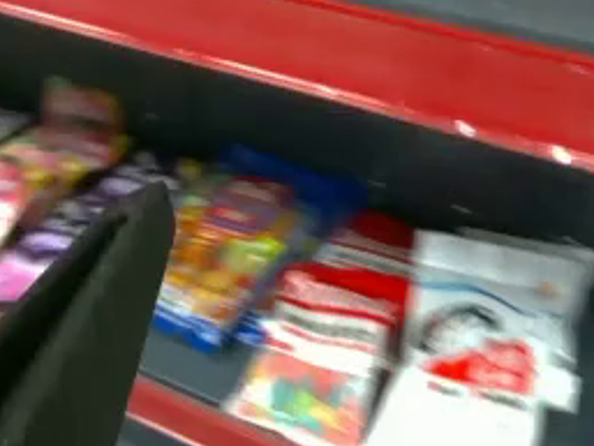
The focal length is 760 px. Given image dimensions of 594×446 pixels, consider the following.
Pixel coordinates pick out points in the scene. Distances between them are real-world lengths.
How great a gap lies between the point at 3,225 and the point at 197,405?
1.048 feet

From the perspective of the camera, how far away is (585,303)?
702 millimetres

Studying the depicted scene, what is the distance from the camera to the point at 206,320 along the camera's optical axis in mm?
714

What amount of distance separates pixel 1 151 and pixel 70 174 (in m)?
0.102

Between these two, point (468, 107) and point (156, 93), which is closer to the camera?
point (468, 107)

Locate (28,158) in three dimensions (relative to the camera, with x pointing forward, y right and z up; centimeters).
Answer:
(92.2, -30.0, 7.2)

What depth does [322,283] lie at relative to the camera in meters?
0.709

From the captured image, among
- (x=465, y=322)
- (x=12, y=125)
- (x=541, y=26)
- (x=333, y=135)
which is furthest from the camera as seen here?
(x=12, y=125)

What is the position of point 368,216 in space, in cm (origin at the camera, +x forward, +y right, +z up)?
(82.4, 8.1, 0.6)

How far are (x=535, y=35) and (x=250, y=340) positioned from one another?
493 millimetres

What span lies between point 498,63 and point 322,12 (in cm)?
7.9

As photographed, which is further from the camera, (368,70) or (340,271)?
(340,271)

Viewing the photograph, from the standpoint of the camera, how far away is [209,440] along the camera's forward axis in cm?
68.9

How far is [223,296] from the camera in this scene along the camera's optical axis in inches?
28.73

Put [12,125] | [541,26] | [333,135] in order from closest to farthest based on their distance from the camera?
[541,26]
[333,135]
[12,125]

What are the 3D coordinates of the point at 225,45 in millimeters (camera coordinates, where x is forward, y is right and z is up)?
(353, -30, 80)

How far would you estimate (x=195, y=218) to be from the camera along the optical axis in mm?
805

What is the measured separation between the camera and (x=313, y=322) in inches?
26.92

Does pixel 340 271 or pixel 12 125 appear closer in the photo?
pixel 340 271

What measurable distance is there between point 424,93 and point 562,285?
0.410 m

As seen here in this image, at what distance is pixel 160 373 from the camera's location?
0.711 metres

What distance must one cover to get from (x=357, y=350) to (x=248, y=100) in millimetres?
325

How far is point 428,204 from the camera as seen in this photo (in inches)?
31.48
